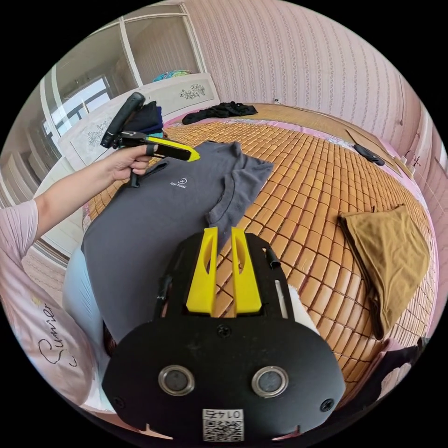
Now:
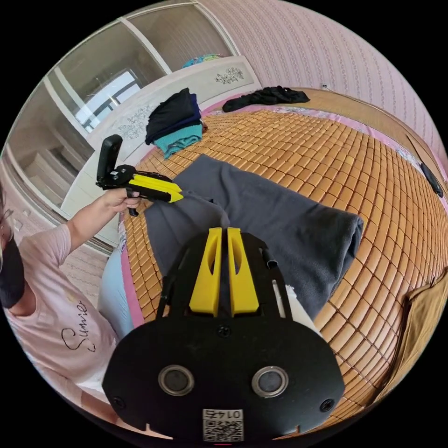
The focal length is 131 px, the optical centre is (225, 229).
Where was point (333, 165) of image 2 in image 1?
[259, 152]
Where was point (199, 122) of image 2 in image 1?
[161, 131]
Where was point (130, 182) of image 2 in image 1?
moved
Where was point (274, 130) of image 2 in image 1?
[220, 135]
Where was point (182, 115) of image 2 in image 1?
[148, 124]
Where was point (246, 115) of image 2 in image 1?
[200, 126]
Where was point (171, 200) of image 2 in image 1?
moved
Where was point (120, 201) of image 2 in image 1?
moved
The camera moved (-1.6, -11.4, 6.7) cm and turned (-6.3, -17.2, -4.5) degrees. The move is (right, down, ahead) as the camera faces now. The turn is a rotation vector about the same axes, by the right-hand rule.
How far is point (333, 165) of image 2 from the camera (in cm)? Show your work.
Match in image 1: (259, 152)
Lens distortion: too large to triangulate
Depth by eye: about 19.7 cm
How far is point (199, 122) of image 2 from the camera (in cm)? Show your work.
Match in image 1: (161, 131)
Lens distortion: too large to triangulate
Depth by eye: about 46.8 cm
